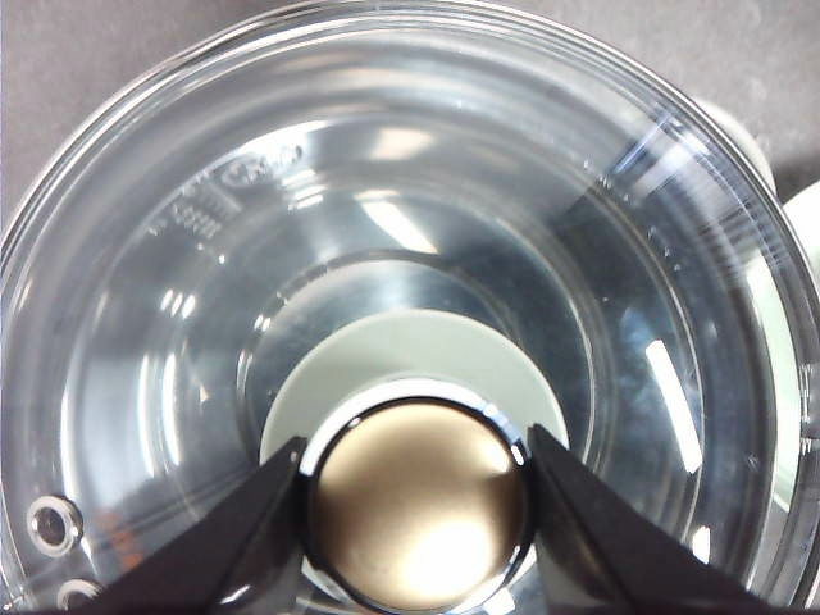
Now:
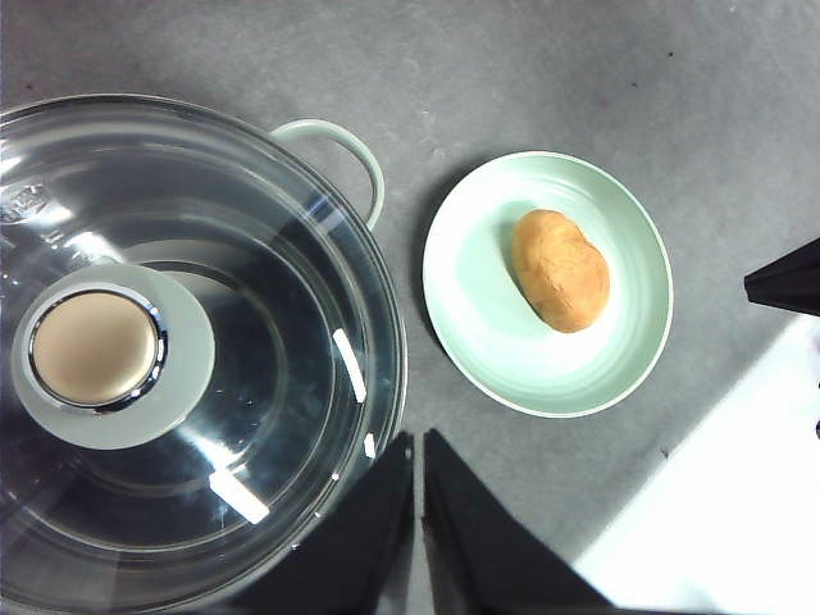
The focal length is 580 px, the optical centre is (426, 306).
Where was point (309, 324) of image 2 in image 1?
[562, 361]
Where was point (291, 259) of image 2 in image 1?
[564, 274]
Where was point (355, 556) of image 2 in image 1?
on the gripper
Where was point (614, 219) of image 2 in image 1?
out of view
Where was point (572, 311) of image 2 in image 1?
out of view
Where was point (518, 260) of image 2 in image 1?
out of view
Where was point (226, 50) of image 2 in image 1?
out of view
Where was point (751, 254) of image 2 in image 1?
out of view
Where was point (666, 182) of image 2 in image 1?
out of view
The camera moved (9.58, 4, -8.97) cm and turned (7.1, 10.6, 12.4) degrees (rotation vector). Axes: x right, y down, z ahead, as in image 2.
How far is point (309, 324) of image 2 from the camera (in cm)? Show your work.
Match in image 1: (562, 361)
Lens distortion: small
With the camera's turn undone = (562, 361) rotated by (-7.1, -10.6, -12.4) degrees = (470, 413)
Disparity in x = 470 - 309 = 161 px
Pixels from centre = 470 - 426 = 44 px
Depth = (focal length * move right - pixels from centre * move ahead) / disparity = (580 * 9.58 - 44 * (-8.97)) / 161 = (5556.4 - (-394.68)) / 161 = 5951.08 / 161 = 37.0 cm
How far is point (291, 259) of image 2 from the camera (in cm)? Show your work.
Match in image 1: (564, 274)
Lens distortion: small
With the camera's turn undone = (564, 274) rotated by (-7.1, -10.6, -12.4) degrees = (453, 329)
Disparity in x = 453 - 291 = 162 px
Pixels from centre = 453 - 426 = 27 px
Depth = (focal length * move right - pixels from centre * move ahead) / disparity = (580 * 9.58 - 27 * (-8.97)) / 162 = (5556.4 - (-242.19)) / 162 = 5798.59 / 162 = 35.8 cm
